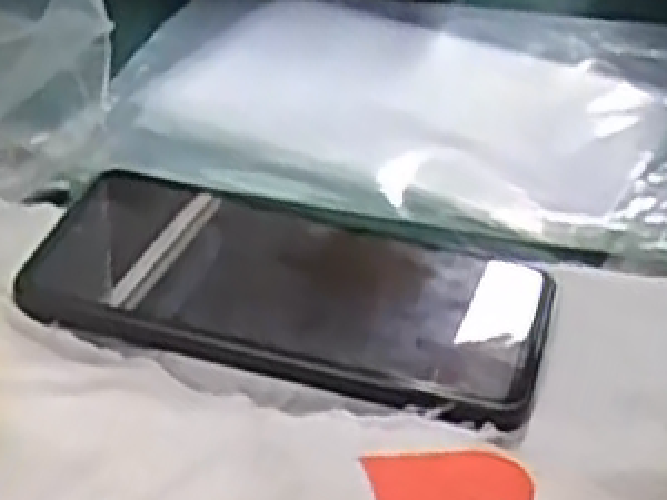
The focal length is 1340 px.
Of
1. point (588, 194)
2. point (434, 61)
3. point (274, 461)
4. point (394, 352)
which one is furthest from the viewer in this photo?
point (434, 61)

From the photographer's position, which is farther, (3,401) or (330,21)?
(330,21)

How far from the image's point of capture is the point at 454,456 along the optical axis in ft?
1.213

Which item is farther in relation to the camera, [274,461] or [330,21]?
[330,21]

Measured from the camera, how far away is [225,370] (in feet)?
1.333

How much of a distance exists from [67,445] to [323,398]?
75 mm

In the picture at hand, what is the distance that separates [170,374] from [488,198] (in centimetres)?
15.4

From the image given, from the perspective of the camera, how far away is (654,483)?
0.373m

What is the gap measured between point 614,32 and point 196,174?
0.218 metres

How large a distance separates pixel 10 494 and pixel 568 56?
1.105 ft

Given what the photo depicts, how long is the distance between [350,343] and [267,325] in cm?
2.6

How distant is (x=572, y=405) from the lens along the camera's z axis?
1.318ft

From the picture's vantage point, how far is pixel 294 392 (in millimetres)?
403

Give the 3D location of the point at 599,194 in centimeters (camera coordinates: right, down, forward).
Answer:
(10.1, -2.1, 50.5)

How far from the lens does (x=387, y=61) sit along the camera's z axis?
1.918 feet

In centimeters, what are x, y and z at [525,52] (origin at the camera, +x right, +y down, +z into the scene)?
(8.6, -8.9, 59.6)

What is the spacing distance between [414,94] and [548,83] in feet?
0.198

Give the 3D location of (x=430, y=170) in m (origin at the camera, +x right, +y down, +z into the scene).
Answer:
(0.036, -0.030, 0.500)

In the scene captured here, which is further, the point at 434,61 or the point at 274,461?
the point at 434,61

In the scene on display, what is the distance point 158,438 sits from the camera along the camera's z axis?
380mm

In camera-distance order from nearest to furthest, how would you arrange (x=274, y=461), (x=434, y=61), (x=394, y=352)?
(x=274, y=461) < (x=394, y=352) < (x=434, y=61)

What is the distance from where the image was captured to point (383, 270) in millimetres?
446

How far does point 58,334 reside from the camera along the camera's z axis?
1.354 feet
